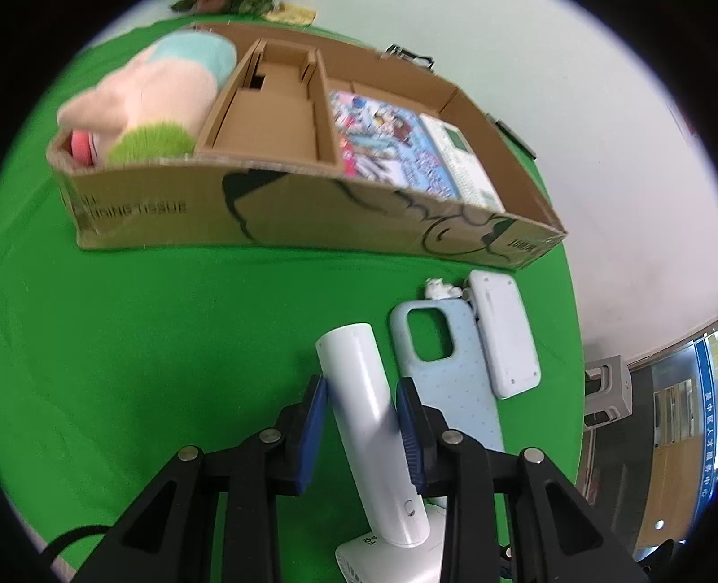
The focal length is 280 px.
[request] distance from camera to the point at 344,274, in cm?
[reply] approx. 18.6cm
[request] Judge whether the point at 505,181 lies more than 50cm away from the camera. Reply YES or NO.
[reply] NO
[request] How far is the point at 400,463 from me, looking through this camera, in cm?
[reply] approx. 10.0cm
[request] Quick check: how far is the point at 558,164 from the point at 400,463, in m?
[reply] approx. 1.086m
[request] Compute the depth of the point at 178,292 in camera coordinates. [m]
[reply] approx. 0.137m
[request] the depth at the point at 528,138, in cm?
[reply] approx. 68.5cm
